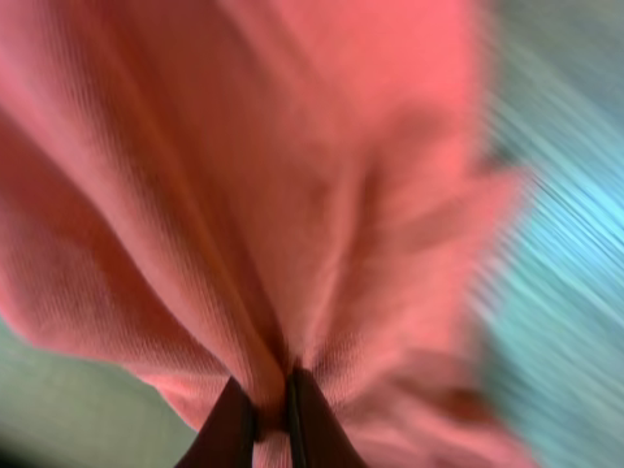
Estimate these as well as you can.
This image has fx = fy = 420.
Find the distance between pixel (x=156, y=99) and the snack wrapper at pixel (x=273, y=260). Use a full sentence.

This photo doesn't show any snack wrapper.

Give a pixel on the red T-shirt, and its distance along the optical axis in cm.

(x=217, y=195), 12.6cm

